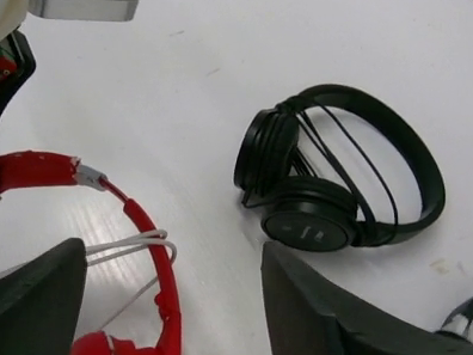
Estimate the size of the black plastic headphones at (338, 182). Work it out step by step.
Actual span: about 13.6 cm
Opposite edges: (296, 94), (369, 246)
Apparent span = sqrt((369 - 296)^2 + (246 - 94)^2) = 169 px
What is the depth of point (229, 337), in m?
0.339
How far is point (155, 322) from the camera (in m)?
0.343
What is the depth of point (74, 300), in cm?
13.8
